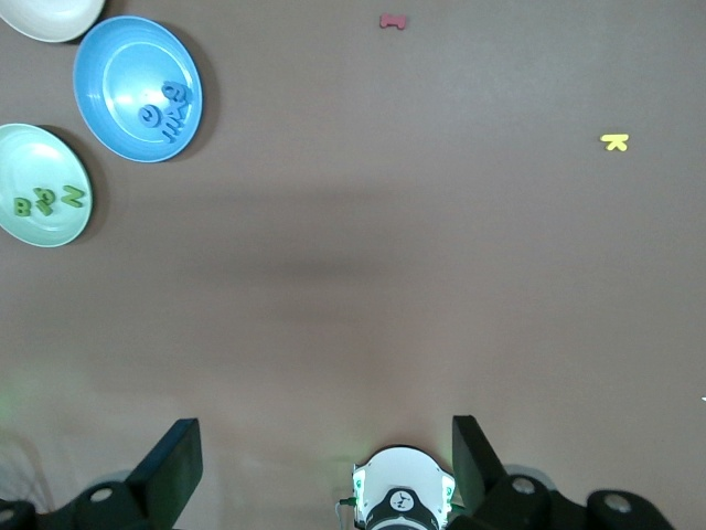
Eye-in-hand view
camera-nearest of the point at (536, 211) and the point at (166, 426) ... point at (536, 211)
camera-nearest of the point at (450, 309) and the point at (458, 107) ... point at (458, 107)
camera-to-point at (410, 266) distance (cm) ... 67
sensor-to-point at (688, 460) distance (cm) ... 71
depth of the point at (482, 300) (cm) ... 67
